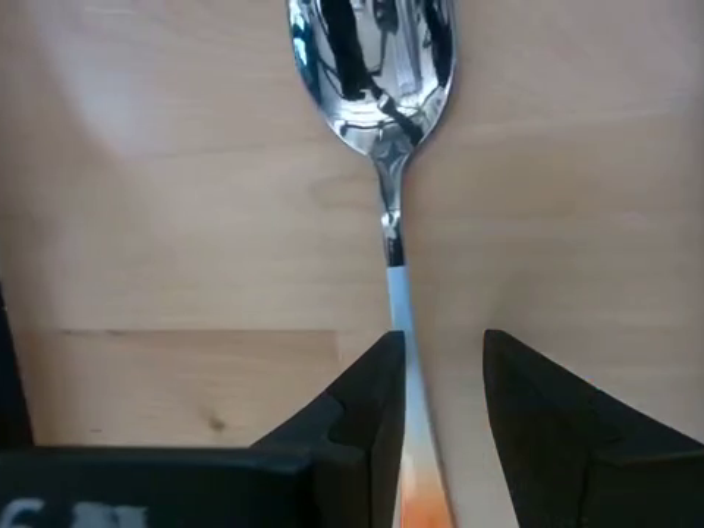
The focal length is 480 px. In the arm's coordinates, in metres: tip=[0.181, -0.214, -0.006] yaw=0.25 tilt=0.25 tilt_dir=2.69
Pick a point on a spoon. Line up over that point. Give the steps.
Spoon: pixel (374, 44)
Spot straight below the gripper: (442, 332)
Gap right in the image ≈ -0.016 m
Gap up in the image ≈ 0.069 m
Image right, in the arm's axes = (cos(yaw), sin(yaw)) = (cos(0.25), sin(0.25)) = (0.969, 0.247)
Image up, in the arm's axes = (-sin(yaw), cos(yaw)) = (-0.247, 0.969)
Move = gap right × image right + gap up × image up = -0.016 × (0.969, 0.247) + 0.069 × (-0.247, 0.969) = (-0.033, 0.063) m
Target = tip + move = (0.181, -0.214) + (-0.033, 0.063) = (0.148, -0.151) m
Length of the move = √((-0.033)² + 0.063²) = 0.071 m
Lined up already (within 0.02 m)? 0.071 ≥ 0.02, so no
